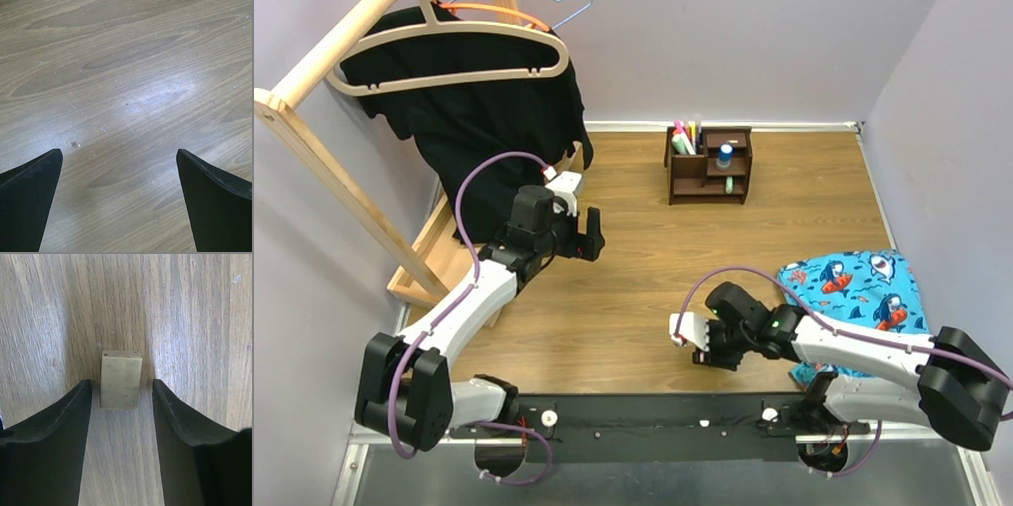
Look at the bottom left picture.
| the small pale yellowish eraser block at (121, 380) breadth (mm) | 21 |
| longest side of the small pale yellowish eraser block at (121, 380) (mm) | 33 |
